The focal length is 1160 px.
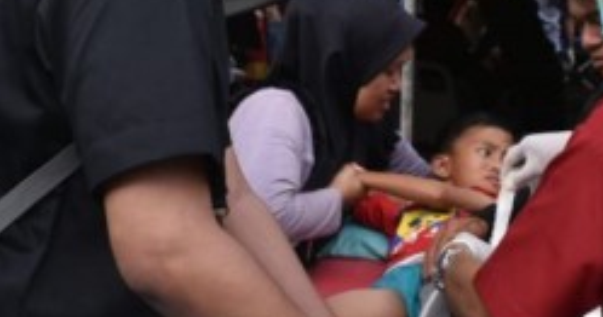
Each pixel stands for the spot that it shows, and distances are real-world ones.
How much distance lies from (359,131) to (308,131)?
13.9 inches

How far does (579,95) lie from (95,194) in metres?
4.66

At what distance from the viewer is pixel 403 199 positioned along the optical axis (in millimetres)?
3736

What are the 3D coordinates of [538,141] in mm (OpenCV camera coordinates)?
(484, -35, 2338)

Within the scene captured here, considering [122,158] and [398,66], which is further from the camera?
[398,66]

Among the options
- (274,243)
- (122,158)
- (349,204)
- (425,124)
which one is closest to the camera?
(122,158)

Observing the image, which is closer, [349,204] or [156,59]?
[156,59]

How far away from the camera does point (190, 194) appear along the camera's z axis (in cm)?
134

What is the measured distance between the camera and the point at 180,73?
133cm

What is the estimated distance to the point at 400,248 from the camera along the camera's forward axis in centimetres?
356

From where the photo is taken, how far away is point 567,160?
1793 mm

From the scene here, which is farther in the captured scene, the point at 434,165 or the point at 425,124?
the point at 425,124

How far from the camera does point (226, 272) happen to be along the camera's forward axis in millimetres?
1336

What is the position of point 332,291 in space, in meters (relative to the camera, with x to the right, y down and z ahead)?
(0.09, 0.40, 3.48)

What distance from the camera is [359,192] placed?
363 cm

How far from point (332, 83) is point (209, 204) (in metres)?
2.32

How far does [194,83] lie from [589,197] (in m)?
0.71

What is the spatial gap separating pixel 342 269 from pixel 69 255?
2227 millimetres

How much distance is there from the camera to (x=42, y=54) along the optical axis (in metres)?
1.42

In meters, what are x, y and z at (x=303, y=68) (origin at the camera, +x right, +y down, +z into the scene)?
(0.01, -0.28, 3.66)

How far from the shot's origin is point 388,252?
370cm

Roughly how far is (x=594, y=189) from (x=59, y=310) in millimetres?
806

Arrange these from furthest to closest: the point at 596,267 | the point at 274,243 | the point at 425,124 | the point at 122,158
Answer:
the point at 425,124 > the point at 274,243 > the point at 596,267 > the point at 122,158
